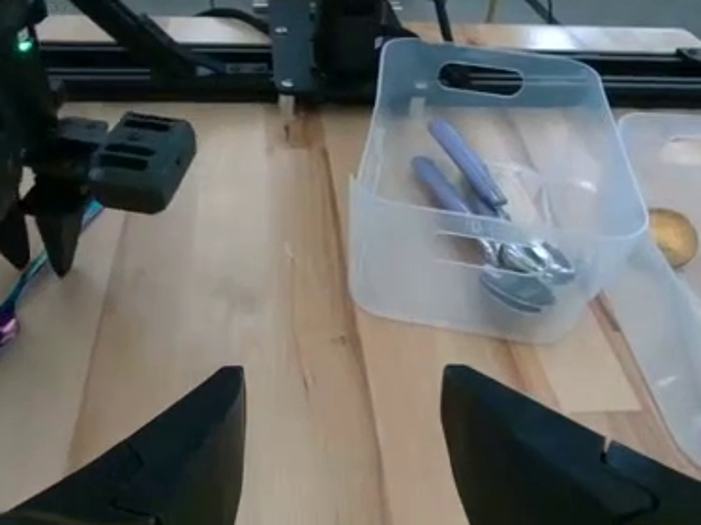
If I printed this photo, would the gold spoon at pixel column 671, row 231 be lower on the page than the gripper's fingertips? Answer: no
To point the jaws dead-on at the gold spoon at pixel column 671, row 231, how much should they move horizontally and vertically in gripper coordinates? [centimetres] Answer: right by 22.3 cm and down by 4.6 cm
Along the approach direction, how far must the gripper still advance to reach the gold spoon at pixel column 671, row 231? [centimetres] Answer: 26.5 cm
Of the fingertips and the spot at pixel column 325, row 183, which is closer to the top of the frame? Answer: the spot at pixel column 325, row 183
